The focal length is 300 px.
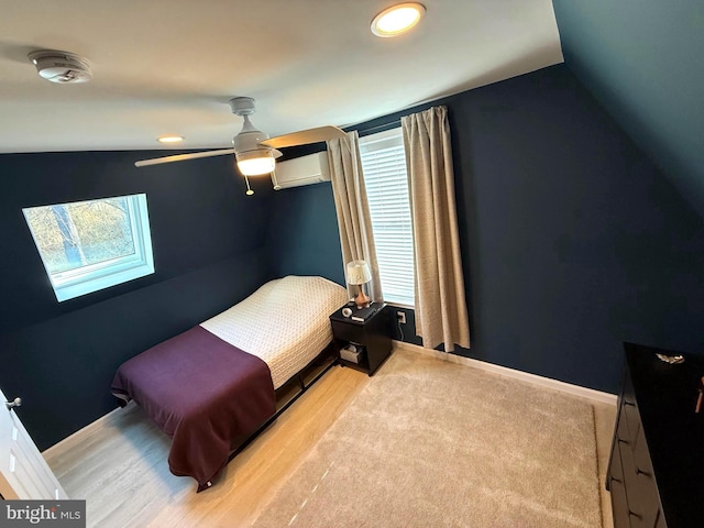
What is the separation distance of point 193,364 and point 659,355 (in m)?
2.90

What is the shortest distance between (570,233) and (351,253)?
1.81 metres

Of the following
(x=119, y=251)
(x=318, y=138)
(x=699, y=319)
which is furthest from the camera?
(x=119, y=251)

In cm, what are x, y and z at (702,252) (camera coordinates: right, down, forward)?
(193, -6, 163)

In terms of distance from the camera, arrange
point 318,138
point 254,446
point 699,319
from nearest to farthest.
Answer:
point 318,138
point 699,319
point 254,446

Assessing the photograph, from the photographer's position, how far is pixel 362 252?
300cm

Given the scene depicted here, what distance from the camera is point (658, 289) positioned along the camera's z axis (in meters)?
1.79

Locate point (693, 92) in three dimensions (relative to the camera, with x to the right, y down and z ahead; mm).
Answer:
(794, -398, 690)

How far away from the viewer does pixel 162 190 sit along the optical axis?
8.45 ft

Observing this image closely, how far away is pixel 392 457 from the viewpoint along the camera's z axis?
1.97 m

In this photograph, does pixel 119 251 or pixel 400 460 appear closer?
pixel 400 460

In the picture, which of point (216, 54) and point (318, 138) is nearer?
point (216, 54)

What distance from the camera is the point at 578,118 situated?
5.88ft

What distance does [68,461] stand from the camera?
2324 millimetres

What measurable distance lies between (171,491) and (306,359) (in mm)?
1226

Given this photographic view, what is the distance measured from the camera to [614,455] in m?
1.51

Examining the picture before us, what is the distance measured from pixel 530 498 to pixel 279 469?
1.52 meters

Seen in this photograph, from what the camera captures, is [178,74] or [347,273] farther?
[347,273]

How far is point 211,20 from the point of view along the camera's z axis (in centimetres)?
78

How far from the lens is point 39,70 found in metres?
0.84

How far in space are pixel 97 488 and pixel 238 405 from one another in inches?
44.5

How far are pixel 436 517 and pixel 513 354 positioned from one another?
137 centimetres

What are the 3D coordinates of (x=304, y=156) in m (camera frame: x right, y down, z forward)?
(-0.47, -1.05, 2.90)
